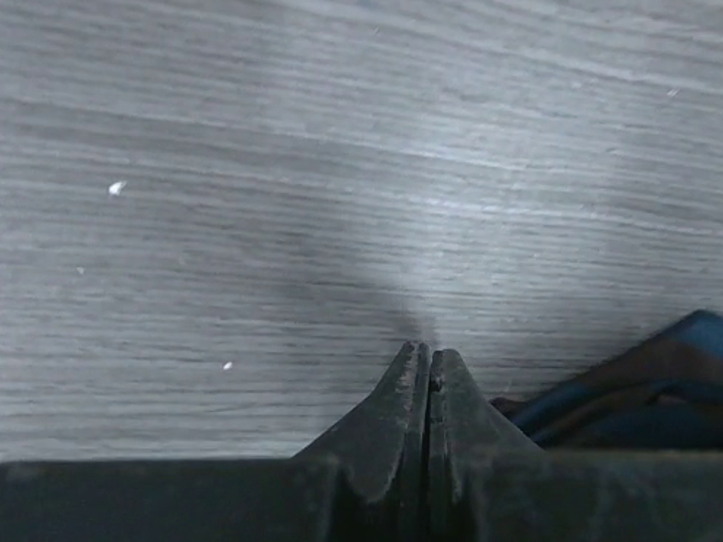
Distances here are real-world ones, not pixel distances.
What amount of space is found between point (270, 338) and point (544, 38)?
0.305 ft

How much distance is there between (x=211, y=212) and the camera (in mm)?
138

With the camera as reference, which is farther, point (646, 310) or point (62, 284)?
point (646, 310)

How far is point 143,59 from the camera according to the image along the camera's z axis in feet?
0.415

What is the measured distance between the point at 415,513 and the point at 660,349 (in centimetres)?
12.5

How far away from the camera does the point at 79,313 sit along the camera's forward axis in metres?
0.138

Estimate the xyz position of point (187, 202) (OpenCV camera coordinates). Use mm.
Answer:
(-35, -14, 136)

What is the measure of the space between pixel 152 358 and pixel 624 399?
0.121 meters

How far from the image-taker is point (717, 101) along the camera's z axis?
0.155 metres

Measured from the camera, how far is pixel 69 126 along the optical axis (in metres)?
0.127

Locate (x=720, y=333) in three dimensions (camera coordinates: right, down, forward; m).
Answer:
(0.105, 0.018, 0.173)

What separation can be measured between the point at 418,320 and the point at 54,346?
8.0 centimetres

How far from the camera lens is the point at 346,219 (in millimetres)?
144

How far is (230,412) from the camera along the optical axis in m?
0.152

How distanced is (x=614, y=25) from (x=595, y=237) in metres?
0.052

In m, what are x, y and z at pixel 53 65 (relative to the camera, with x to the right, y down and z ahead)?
(-0.056, -0.038, 0.124)

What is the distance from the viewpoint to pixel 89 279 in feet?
0.448

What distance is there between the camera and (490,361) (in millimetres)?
163

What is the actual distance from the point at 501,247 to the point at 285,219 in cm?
5.3

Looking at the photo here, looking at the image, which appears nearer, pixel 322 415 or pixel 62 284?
pixel 62 284

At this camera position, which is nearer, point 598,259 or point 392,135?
point 392,135
